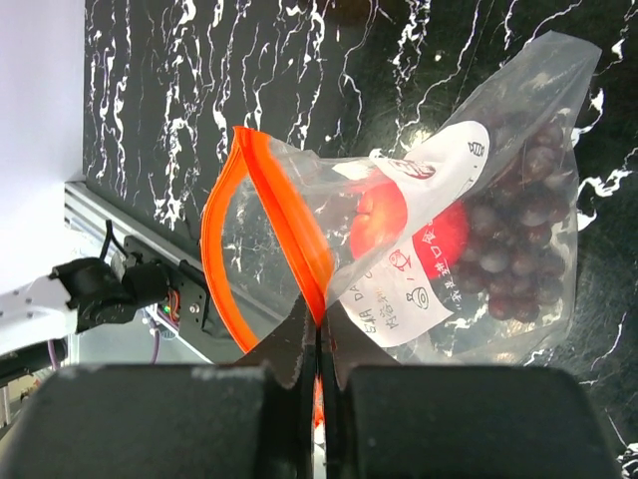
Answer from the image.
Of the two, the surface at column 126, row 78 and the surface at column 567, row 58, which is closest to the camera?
surface at column 567, row 58
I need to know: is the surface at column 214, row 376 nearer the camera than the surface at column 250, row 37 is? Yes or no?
yes
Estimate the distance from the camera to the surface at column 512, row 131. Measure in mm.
303
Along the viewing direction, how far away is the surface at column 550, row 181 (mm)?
297
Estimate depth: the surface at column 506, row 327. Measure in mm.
339
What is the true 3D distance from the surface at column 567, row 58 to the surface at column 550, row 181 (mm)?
87
